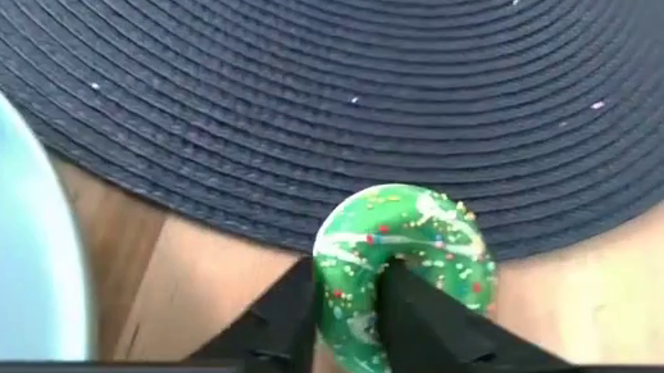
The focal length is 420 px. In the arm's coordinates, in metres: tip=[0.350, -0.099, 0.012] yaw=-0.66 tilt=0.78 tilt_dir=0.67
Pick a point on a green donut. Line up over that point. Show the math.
Green donut: pixel (396, 219)
Spot straight below the gripper: (354, 281)
Offset right in the image ≈ 0.005 m
Offset up in the image ≈ 0.010 m
Image right, in the arm's axes = (cos(yaw), sin(yaw)) = (cos(-0.66), sin(-0.66)) = (0.790, -0.613)
Image up, in the arm's axes = (-sin(yaw), cos(yaw)) = (0.613, 0.790)
Move = offset right × image right + offset up × image up = 0.005 × (0.790, -0.613) + 0.010 × (0.613, 0.790) = (0.010, 0.005) m
Target = tip + move = (0.350, -0.099) + (0.010, 0.005) = (0.360, -0.094) m
Distance to move = √(0.010² + 0.005²) = 0.011 m
Already lined up (within 0.02 m)? 0.011 < 0.02, so yes
